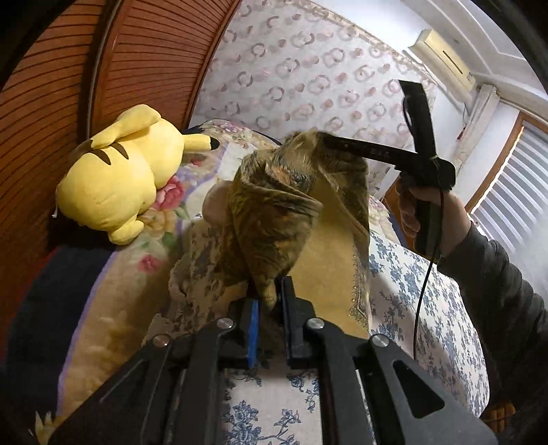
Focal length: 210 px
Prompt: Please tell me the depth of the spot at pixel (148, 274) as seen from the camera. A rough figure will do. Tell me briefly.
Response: That's 0.37 m.

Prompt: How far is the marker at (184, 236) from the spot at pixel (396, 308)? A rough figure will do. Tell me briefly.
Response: I can't answer that: there isn't a marker in the photo.

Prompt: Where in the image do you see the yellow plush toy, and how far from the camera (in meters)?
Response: (120, 175), 0.33 m

